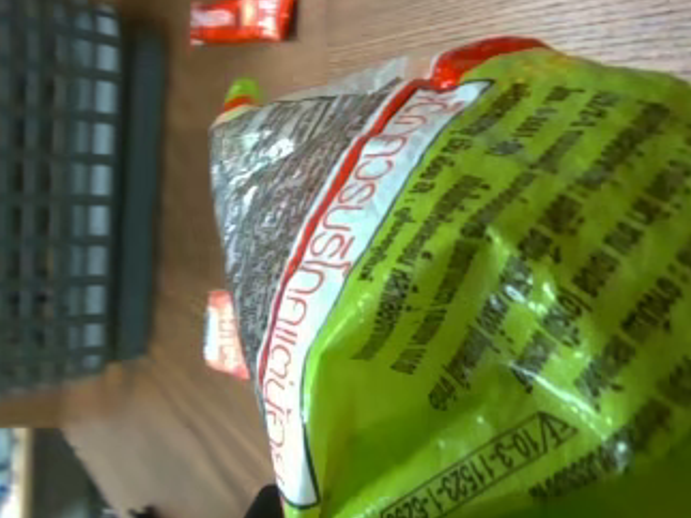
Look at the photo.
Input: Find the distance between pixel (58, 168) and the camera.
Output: Roughly 0.58 meters
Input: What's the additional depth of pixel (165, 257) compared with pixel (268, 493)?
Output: Roughly 0.53 meters
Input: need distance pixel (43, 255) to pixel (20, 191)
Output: Roughly 0.06 meters
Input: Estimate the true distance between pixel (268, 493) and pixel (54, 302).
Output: Roughly 0.56 meters
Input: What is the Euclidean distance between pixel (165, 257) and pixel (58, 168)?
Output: Roughly 0.12 meters
